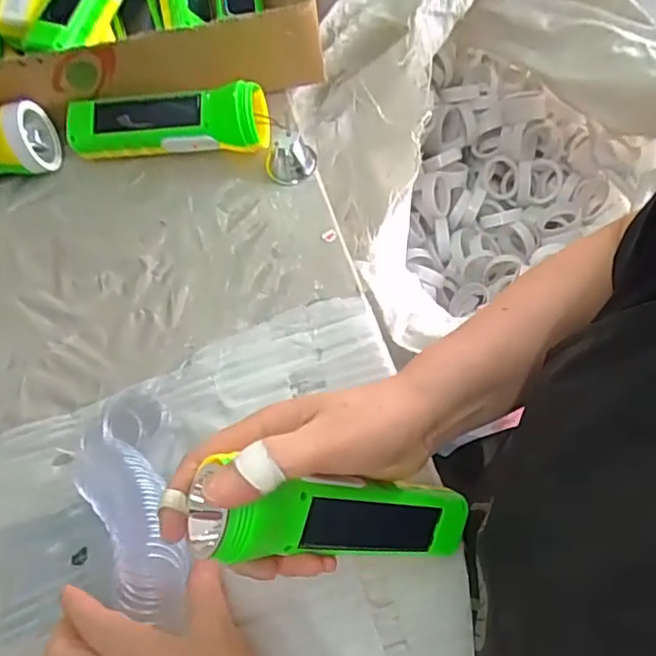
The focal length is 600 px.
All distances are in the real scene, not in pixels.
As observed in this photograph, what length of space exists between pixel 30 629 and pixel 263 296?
27.0 centimetres

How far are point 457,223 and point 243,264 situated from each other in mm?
381

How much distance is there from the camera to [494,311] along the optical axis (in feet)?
1.176

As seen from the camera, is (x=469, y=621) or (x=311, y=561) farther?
(x=469, y=621)

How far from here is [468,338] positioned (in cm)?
34.6

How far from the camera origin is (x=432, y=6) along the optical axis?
0.592 meters

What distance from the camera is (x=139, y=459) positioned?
0.409 meters

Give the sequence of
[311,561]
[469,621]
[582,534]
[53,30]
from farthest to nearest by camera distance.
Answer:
1. [53,30]
2. [469,621]
3. [311,561]
4. [582,534]

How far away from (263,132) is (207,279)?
124 millimetres

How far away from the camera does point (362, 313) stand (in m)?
0.462

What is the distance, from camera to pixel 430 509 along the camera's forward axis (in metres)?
0.335

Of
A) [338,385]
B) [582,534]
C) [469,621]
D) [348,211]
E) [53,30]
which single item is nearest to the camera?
[582,534]

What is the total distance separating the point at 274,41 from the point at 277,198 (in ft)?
0.369

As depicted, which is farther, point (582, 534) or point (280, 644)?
point (280, 644)

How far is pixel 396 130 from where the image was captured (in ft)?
1.992

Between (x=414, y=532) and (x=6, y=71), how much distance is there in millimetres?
418

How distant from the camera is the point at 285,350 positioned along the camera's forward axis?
0.453m

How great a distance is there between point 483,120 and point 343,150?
10.14 inches

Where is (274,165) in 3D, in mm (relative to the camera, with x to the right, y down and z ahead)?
(-39, -125, 520)

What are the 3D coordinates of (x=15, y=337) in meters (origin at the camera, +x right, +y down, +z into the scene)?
(-0.222, 0.011, 0.469)

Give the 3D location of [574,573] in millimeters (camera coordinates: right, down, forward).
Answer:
(97, 96, 217)

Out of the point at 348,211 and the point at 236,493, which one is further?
the point at 348,211

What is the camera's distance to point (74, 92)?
0.507m
